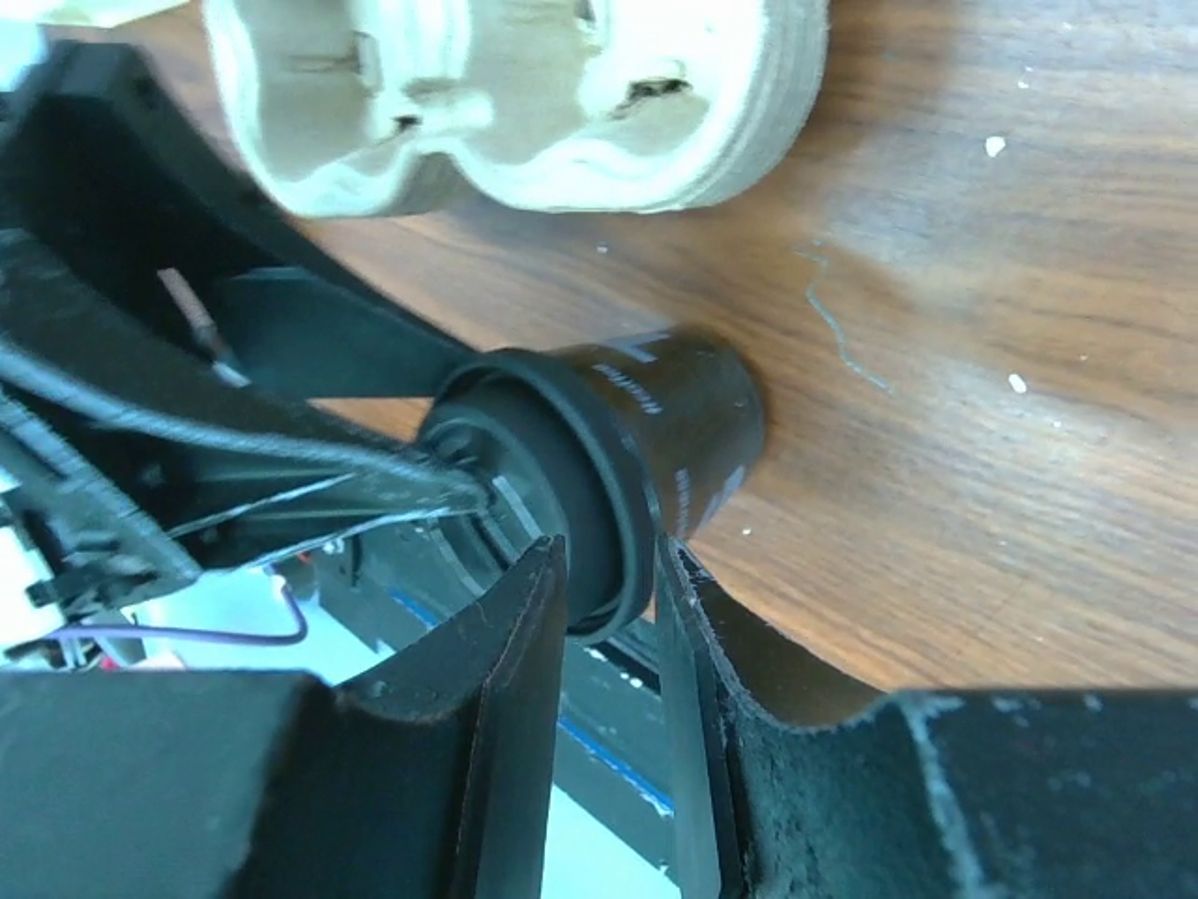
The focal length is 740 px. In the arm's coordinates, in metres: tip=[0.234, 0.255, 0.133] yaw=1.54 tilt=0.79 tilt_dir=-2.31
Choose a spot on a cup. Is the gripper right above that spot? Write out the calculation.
Cup: at (693, 422)
Where the gripper would land: (843, 396)
Gap right in the image ≈ -0.024 m
Gap up in the image ≈ 0.001 m
Image right, in the arm's axes = (cos(yaw), sin(yaw)) = (cos(1.54), sin(1.54)) = (0.031, 1.000)
Image up, in the arm's axes = (-sin(yaw), cos(yaw)) = (-1.000, 0.031)
Move = gap right × image right + gap up × image up = -0.024 × (0.031, 1.000) + 0.001 × (-1.000, 0.031) = (-0.002, -0.024) m
New position = tip + move = (0.234, 0.255) + (-0.002, -0.024) = (0.232, 0.231) m
Length of the move = √((-0.002)² + (-0.024)²) = 0.024 m
Lined up (within 0.02 m)? 0.024 ≥ 0.02, so no
